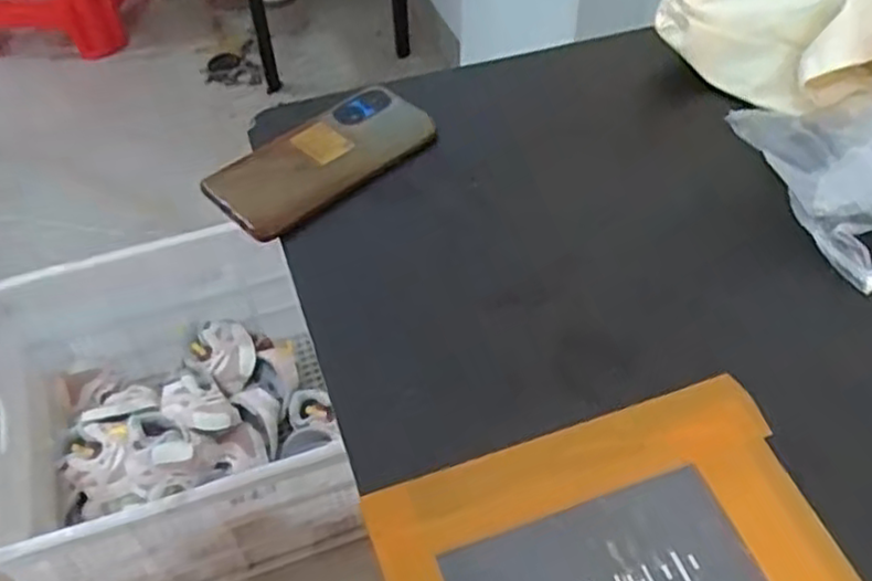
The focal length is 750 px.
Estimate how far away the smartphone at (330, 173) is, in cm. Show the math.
Opposite edges: (228, 215), (414, 104)
Real size across the line of sight ≈ 15.5 cm
Size in the image = √((414 - 228)² + (215 - 104)²) = 217 px
Depth = focal length × real size / size in the image = 750 × 15.5 / 217 = 53.6 cm
